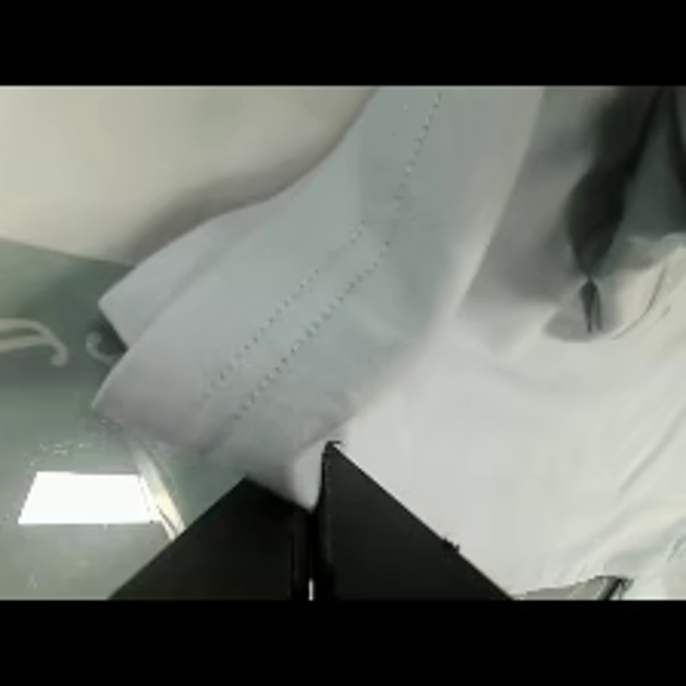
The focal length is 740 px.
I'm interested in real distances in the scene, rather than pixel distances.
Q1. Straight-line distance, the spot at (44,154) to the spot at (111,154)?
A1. 12 millimetres

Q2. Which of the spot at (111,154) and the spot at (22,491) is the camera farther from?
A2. The spot at (22,491)

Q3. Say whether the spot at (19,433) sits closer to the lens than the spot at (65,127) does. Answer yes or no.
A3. No

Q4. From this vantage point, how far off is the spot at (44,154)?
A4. 127 millimetres

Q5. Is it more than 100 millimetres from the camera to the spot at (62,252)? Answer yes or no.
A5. Yes

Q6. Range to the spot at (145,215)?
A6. 142 millimetres

